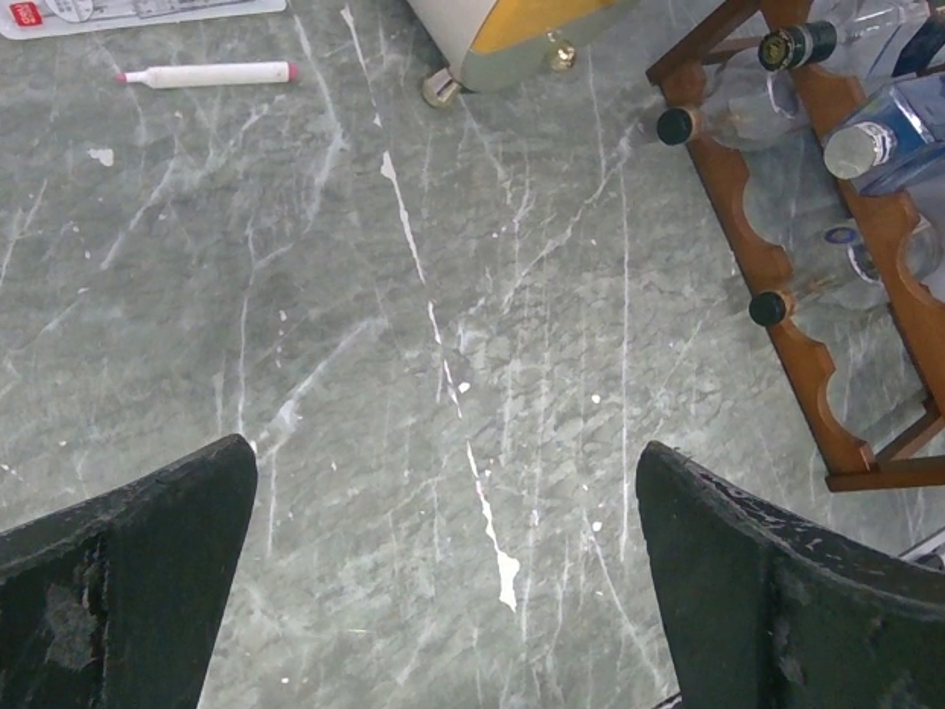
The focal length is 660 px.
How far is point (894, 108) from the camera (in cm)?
43.1
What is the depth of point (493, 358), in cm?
47.0
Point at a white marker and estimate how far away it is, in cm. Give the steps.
Location: (276, 72)
Edge pixels: (116, 79), (297, 71)
Apparent size = √((297 − 116)² + (79 − 71)²) = 181 px
Physical size ≈ 11.3 cm
Depth = focal length × physical size / apparent size = 660 × 11.3 / 181 = 41.2 cm
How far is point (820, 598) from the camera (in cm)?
7.1
